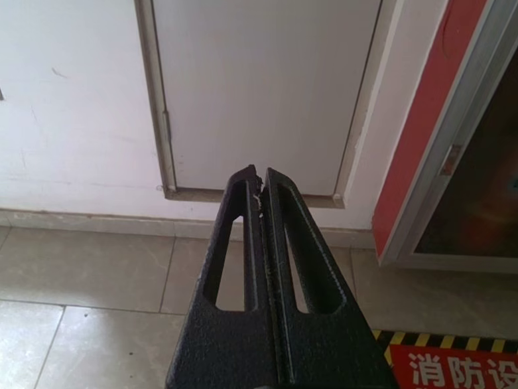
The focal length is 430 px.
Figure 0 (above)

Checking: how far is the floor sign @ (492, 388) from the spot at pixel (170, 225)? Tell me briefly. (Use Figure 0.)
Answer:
Around 102.5 centimetres.
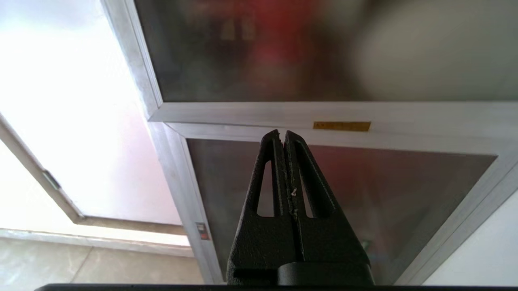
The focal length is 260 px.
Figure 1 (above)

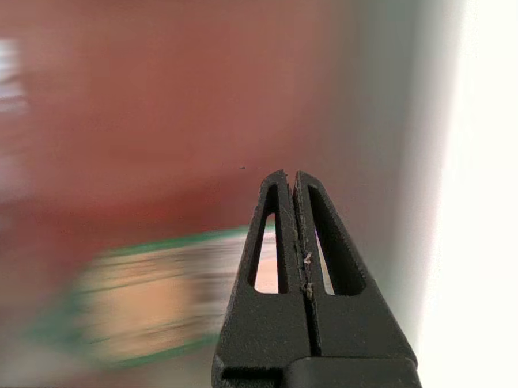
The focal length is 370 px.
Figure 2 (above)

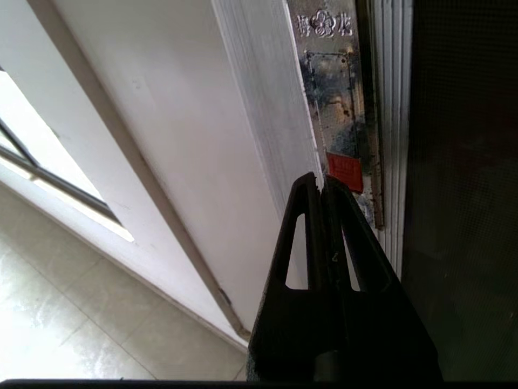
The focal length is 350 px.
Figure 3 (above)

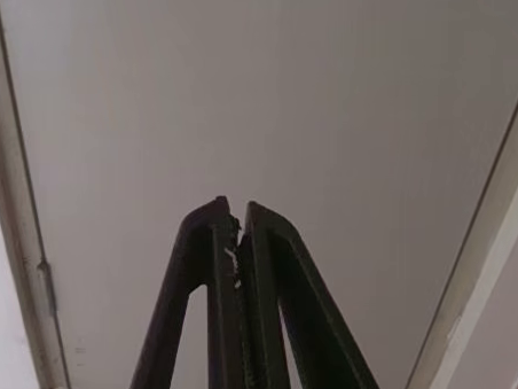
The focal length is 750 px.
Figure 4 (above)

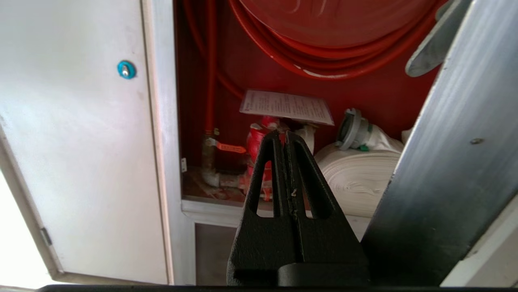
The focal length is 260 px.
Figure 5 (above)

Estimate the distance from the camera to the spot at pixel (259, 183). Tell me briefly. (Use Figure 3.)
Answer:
Approximately 60.0 centimetres.
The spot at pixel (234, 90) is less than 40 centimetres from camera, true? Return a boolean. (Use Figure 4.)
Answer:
False
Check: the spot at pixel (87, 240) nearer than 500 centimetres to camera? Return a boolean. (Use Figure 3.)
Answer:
True
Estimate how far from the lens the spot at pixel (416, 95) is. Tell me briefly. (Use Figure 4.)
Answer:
74.1 centimetres, roughly.
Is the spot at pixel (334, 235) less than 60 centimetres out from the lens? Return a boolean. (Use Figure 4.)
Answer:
False
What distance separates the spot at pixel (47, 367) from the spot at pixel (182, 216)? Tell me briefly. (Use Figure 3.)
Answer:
Straight line: 135.3 centimetres.
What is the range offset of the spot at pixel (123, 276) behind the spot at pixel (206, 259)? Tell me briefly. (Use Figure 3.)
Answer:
Looks like 92.9 centimetres.
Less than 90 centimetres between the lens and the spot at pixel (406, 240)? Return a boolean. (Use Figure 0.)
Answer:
False
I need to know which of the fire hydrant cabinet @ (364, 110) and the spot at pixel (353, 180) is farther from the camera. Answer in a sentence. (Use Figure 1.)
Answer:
The spot at pixel (353, 180) is more distant.
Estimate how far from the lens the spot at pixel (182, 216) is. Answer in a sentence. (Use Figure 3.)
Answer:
I'd estimate 96.6 centimetres.
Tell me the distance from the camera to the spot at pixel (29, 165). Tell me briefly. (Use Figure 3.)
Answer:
209.7 centimetres or so.
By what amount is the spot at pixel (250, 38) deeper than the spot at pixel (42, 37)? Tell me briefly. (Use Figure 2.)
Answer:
4.8 centimetres more distance.
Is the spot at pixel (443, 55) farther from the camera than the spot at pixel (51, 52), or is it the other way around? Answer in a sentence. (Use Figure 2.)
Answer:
The spot at pixel (443, 55) is the farther one.
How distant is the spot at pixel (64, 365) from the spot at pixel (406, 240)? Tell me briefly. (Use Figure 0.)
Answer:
98.2 centimetres or so.
